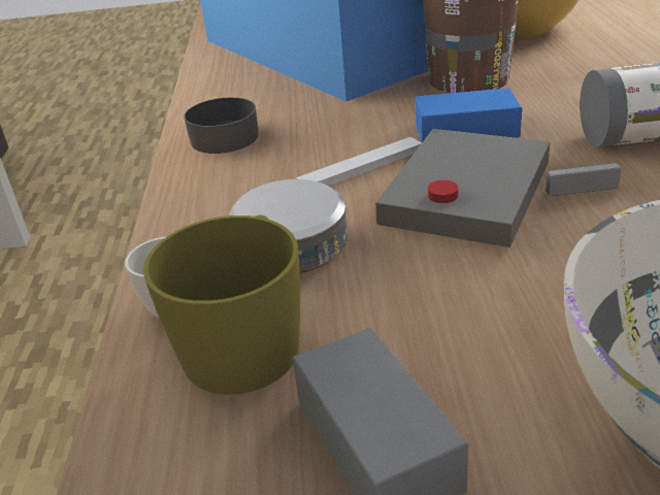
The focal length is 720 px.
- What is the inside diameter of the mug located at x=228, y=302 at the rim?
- about 8.2 cm
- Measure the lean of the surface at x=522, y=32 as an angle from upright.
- about 49°
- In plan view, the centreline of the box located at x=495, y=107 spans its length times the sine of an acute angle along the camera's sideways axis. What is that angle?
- about 88°
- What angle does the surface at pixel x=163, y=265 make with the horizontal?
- about 86°
